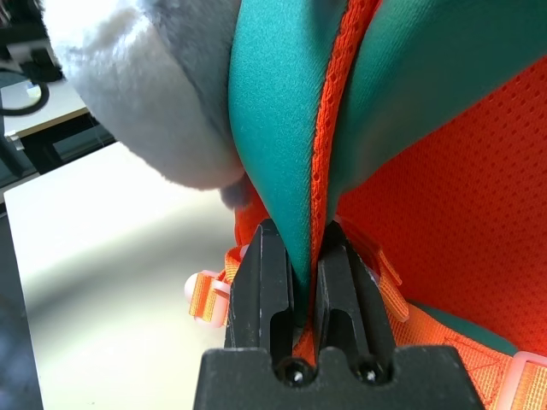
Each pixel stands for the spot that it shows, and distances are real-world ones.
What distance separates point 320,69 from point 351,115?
14 millimetres

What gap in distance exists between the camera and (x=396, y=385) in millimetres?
58

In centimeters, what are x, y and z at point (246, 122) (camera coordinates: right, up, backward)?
(-0.6, 2.4, -9.9)

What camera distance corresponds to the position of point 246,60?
3.66 inches

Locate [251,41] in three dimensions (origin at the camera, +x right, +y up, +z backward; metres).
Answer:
(-0.004, 0.044, -0.090)

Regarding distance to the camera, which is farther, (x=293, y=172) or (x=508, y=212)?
(x=508, y=212)

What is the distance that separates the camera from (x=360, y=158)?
94 millimetres

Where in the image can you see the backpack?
(427,128)

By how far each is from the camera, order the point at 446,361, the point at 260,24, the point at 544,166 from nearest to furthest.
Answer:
the point at 446,361 < the point at 260,24 < the point at 544,166

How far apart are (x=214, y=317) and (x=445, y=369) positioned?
158 mm

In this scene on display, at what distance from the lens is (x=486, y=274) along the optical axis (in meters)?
0.154

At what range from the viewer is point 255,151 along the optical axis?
10.0 cm

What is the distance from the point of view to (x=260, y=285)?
8.7cm

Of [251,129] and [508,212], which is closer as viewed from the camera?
[251,129]

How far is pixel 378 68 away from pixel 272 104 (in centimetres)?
2.8

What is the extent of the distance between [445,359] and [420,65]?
6.2cm

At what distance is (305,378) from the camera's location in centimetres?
6.3

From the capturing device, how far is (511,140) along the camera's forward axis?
0.416ft
